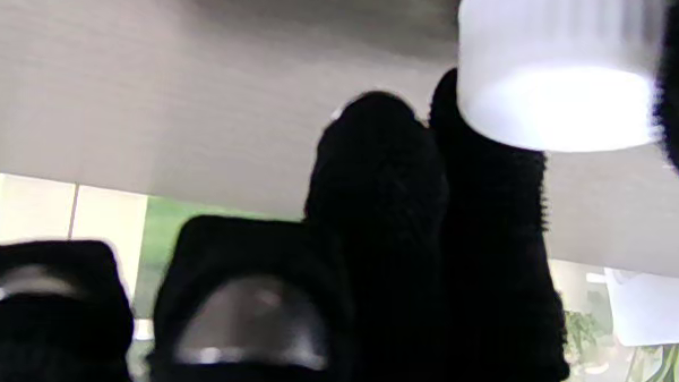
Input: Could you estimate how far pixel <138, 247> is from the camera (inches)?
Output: Approximately 15.0 inches.
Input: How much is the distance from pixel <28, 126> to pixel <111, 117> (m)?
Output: Approximately 0.047 metres.
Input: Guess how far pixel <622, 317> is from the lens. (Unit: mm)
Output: Approximately 591 millimetres.
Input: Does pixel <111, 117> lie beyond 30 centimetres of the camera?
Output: No.
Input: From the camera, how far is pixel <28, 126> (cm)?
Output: Approximately 20.2 centimetres.
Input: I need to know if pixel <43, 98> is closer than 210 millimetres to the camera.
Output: Yes.
